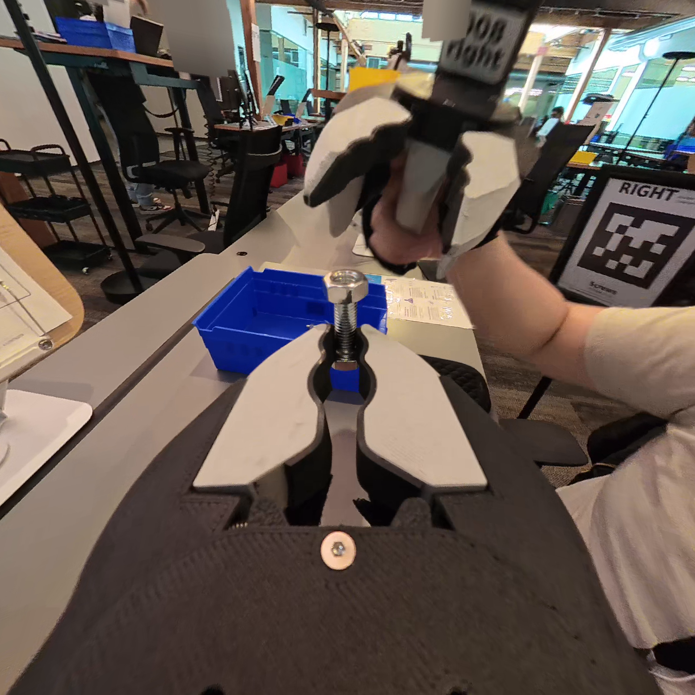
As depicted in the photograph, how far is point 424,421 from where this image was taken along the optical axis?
0.079 meters

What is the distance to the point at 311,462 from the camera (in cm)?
7.0

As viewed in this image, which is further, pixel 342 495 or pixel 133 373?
pixel 133 373

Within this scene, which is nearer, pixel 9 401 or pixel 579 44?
pixel 9 401

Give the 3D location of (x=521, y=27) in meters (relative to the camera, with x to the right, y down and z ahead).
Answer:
(0.091, -0.167, 0.153)

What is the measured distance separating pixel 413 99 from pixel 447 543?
20.2cm

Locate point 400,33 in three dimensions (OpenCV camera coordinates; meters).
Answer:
(0.897, -5.348, 4.966)

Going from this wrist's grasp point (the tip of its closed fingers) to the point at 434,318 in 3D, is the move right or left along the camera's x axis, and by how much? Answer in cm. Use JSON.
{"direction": "right", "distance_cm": 20.5}

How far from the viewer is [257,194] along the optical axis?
50.40 inches

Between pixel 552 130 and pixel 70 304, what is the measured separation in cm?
296.6

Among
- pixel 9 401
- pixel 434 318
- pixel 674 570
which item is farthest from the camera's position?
pixel 434 318

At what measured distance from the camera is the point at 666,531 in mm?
256

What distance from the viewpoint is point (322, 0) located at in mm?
4509

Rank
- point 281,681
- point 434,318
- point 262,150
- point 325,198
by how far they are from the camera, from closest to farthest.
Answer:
1. point 281,681
2. point 325,198
3. point 434,318
4. point 262,150

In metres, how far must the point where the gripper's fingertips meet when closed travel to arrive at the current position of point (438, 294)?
0.689

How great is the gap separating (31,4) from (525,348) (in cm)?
639.6

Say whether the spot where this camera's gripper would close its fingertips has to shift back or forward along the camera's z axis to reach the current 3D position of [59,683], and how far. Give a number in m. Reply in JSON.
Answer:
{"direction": "back", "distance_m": 0.106}

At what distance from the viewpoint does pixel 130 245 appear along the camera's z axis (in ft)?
8.038

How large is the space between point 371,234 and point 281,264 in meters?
0.668

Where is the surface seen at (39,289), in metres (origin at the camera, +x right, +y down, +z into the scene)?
(-0.350, -0.066, 0.332)

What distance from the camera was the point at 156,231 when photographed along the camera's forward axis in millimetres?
2557

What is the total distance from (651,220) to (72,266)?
3.079 m

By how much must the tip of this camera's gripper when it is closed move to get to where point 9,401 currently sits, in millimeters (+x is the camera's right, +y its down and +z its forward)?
(-483, 86, 274)

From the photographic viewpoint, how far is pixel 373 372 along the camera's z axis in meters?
0.098

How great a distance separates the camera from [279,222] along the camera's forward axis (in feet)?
3.992

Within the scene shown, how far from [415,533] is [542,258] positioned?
3.675 metres
